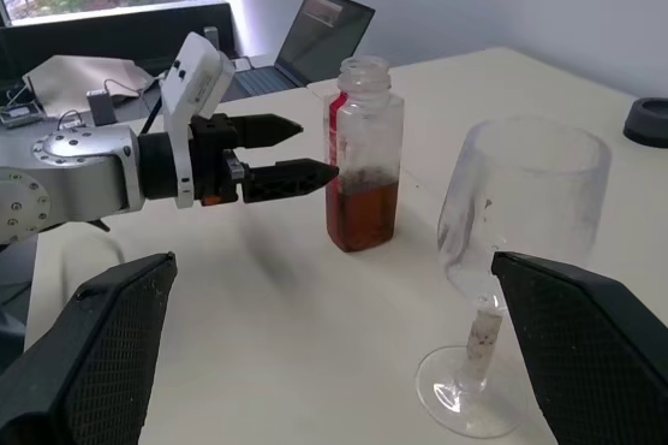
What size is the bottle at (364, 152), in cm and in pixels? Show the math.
Real span ~ 15.8 cm
Opposite edges: (364, 57), (364, 249)
Span in pixels = 249 - 57 = 192 px
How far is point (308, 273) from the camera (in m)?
0.39
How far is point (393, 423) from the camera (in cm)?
28.4
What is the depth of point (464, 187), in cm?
20.4
